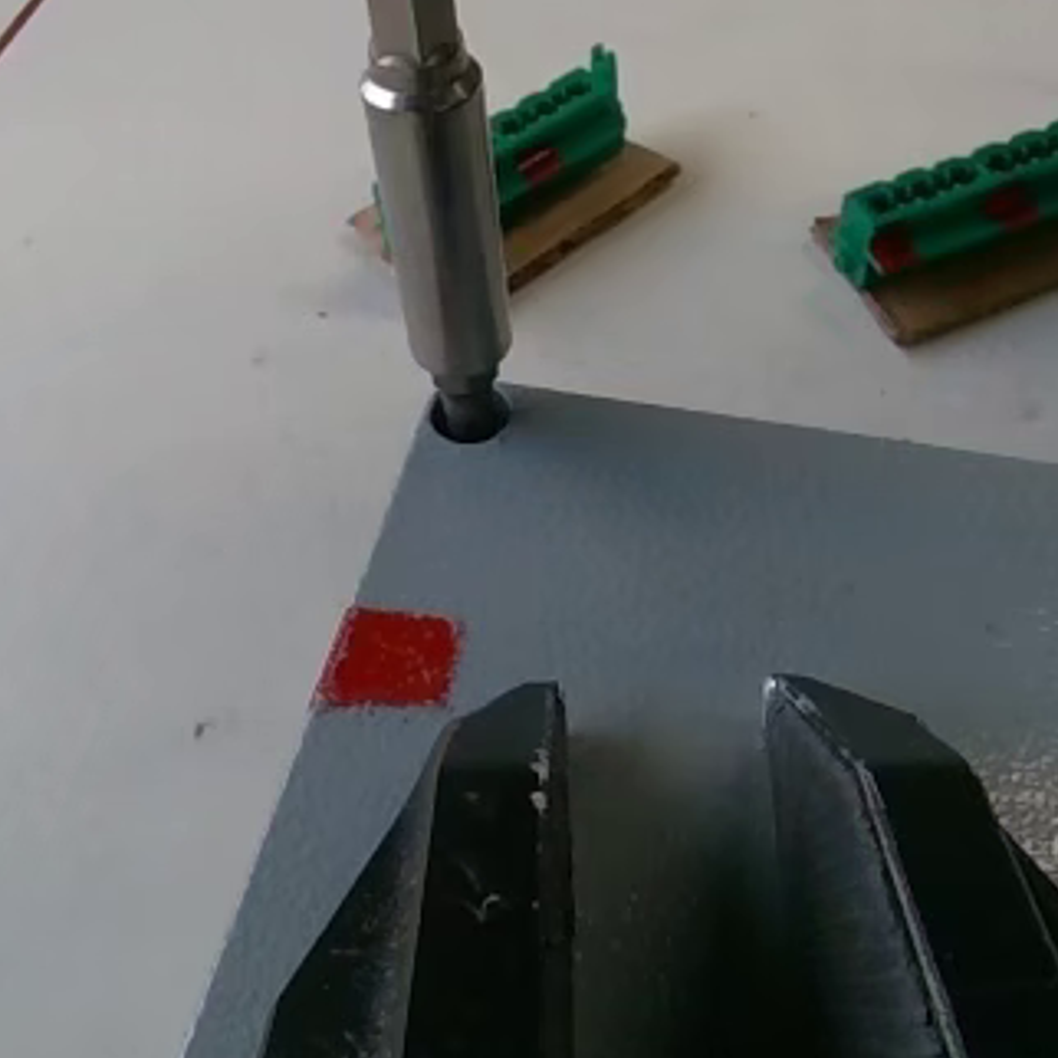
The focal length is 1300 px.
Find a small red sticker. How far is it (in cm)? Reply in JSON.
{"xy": [395, 655], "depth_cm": 10.9}
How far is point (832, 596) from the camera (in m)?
0.110
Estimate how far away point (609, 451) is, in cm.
12.0
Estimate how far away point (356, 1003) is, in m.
0.068
